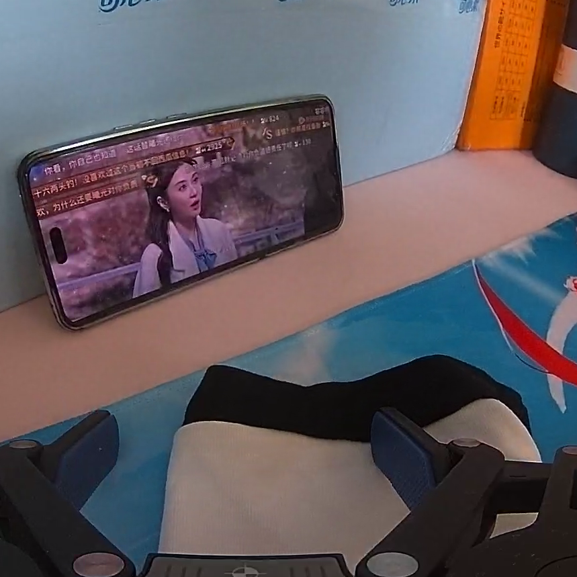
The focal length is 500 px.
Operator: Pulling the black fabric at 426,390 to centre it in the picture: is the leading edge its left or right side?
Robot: Left.
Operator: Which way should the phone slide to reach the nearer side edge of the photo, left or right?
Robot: Left.
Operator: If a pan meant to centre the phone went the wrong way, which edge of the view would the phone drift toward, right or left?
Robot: Left.
